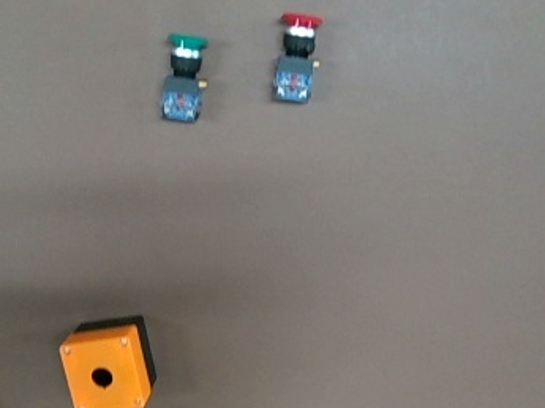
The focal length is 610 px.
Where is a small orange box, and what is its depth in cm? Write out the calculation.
Location: (108, 353)
Opposite edges: (66, 375), (150, 358)
Size in pixels = √((150 - 66)² + (375 - 358)²) = 86 px
Real size ≈ 8.4 cm
Depth = focal length × real size / size in pixels = 610 × 8.4 / 86 = 59.6 cm
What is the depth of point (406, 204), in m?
0.62
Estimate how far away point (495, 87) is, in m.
0.59
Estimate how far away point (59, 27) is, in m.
0.59
